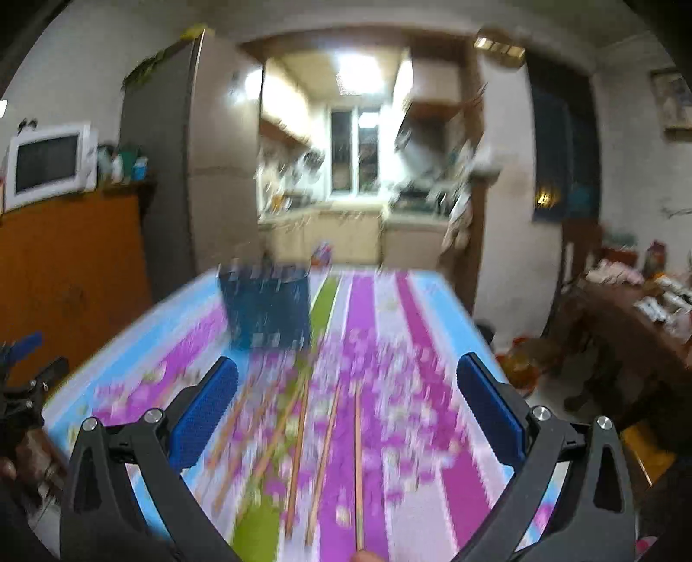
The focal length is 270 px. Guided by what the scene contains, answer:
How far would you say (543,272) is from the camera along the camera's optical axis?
146.0 cm

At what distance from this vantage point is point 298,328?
42.3cm

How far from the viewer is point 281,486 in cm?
20.8

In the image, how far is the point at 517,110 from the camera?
1120 millimetres

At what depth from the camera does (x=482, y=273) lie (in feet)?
4.91

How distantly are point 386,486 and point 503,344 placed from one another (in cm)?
181.2

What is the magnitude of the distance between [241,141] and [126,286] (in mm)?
889

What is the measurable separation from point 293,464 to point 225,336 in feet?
1.03

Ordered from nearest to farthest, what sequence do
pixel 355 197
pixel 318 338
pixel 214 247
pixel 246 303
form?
1. pixel 246 303
2. pixel 318 338
3. pixel 214 247
4. pixel 355 197

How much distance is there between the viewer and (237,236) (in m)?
1.23

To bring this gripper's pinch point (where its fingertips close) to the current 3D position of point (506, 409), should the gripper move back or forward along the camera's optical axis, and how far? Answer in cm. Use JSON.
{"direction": "back", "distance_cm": 5.9}

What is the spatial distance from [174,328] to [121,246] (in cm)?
63.3

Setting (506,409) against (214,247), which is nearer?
(506,409)

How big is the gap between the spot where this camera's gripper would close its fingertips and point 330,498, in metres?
0.19

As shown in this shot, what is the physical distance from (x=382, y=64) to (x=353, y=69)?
0.33m

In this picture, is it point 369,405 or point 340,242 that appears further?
point 340,242

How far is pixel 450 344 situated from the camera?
1.491ft

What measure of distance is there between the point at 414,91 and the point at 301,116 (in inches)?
69.39

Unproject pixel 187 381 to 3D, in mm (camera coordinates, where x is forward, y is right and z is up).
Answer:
(347, -254, -152)

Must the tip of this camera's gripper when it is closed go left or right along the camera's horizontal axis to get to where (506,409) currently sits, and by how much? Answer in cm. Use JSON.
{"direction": "right", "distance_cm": 5.2}

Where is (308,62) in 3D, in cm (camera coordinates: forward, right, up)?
(188.3, -38.1, 218.6)

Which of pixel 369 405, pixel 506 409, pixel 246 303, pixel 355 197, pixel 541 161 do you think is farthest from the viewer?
pixel 355 197

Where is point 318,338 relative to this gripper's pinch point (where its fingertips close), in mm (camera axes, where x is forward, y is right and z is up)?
(353, -55, -60)

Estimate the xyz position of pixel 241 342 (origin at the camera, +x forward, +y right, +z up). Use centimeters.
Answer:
(42.0, -18.1, -9.7)

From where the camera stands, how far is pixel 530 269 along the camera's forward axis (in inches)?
57.59

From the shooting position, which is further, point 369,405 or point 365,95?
point 365,95

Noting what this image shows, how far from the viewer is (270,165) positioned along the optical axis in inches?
111.79
